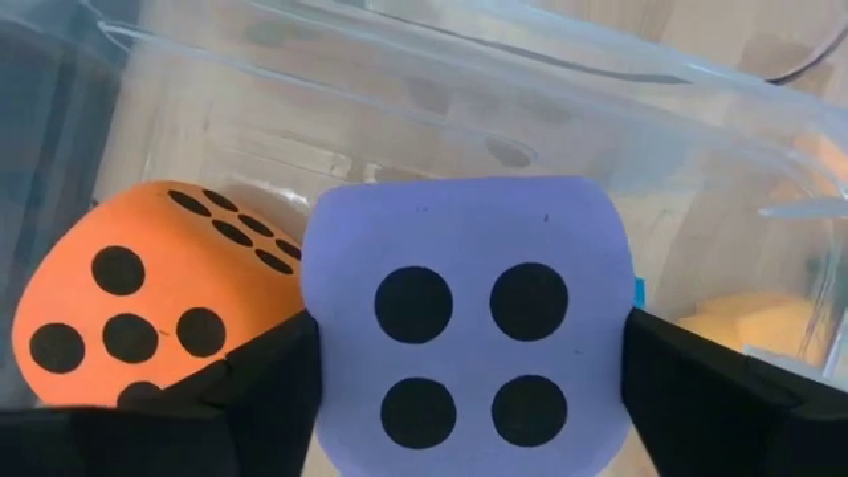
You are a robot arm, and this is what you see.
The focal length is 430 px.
### Someone says the orange die at 146,312 is nearer to the camera than the purple foam die at 463,347. Are they right?
no

### Would the orange die at 146,312 need a longer hook than the purple foam die at 463,347 to pull it in to the camera?
yes

### From the camera's view, which way should the purple foam die at 463,347 not be slid if it is meant to get closer to the orange die at 146,312 sideways: right or left?
right

### After trading the spots of the purple foam die at 463,347 and the orange die at 146,312, which way would the purple foam die at 463,347 have moved in the picture, left or right?
left

